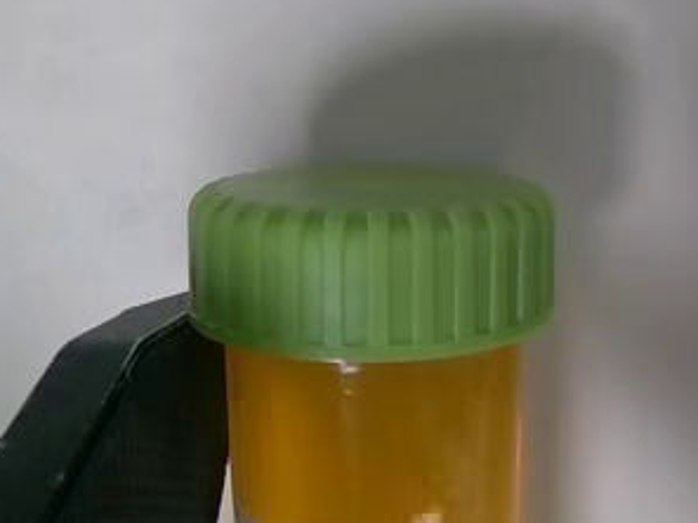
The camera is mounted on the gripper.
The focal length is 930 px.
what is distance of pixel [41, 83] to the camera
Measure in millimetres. It's roughly 117 millimetres from the lens.
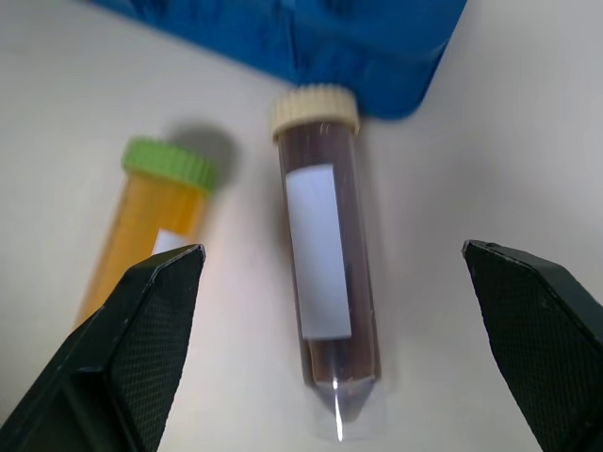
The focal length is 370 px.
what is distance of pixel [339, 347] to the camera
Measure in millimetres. It's roughly 122 millimetres from the lens.
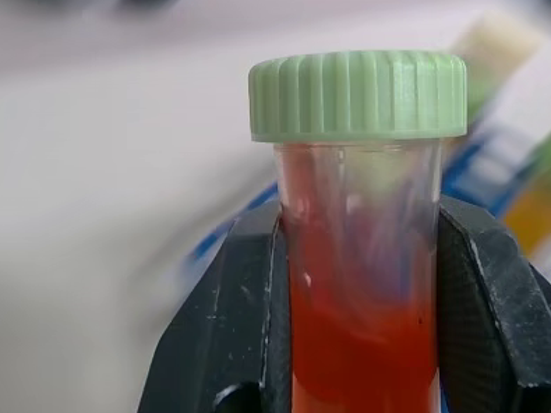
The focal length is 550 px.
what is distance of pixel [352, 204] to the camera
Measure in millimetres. It's roughly 78 millimetres from the lens.
